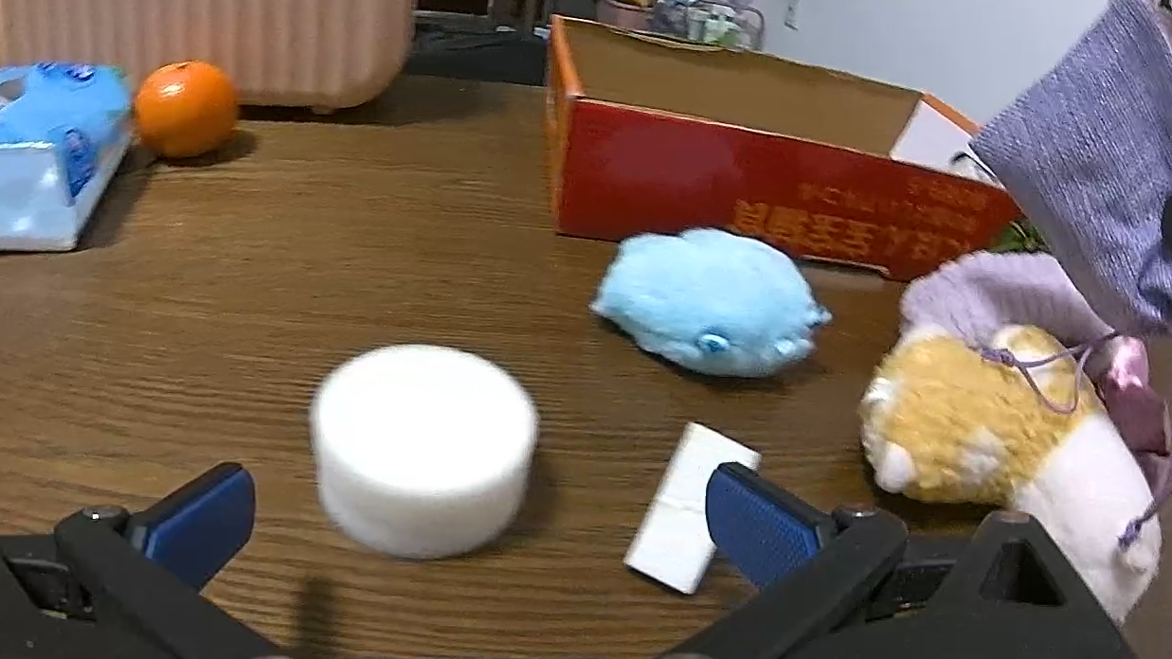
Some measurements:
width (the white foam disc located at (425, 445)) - 5.7 cm
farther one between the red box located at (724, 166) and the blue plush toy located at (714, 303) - the red box
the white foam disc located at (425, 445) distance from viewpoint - 17.4 cm
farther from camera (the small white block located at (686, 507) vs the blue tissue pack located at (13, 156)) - the blue tissue pack
